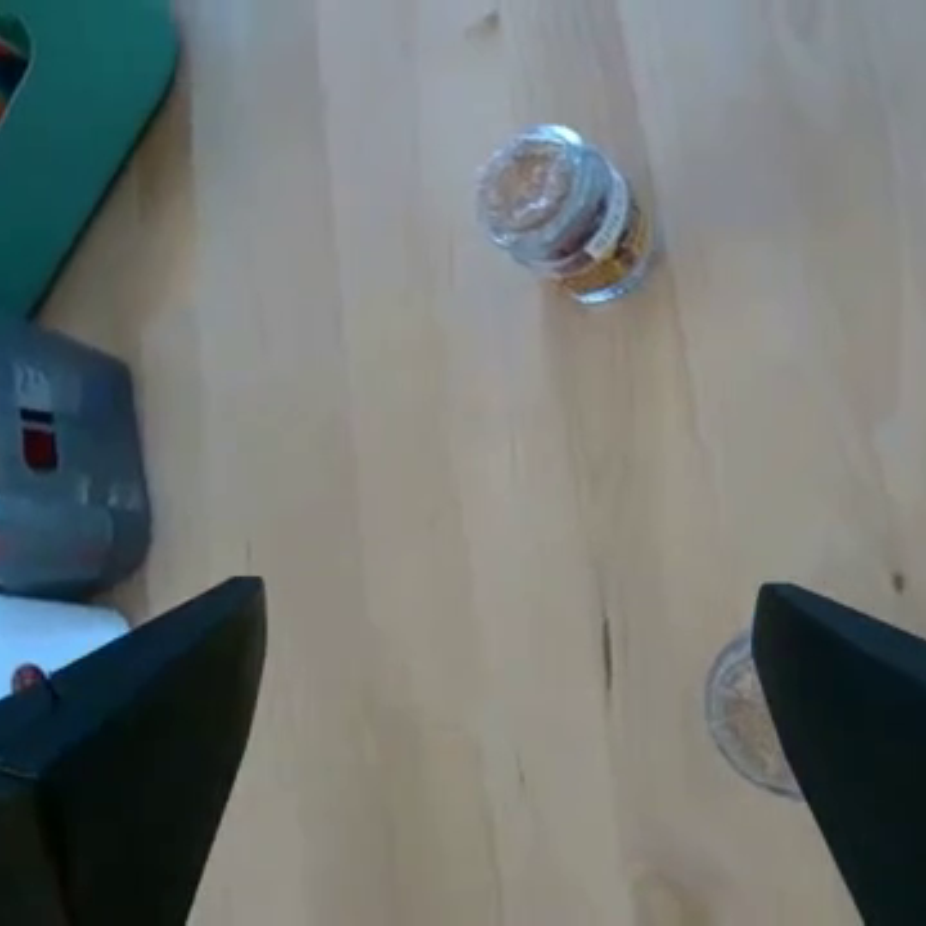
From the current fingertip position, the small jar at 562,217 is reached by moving 2.8 cm right, 4.2 cm up and 15.6 cm forward.
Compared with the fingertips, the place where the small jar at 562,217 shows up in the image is higher.
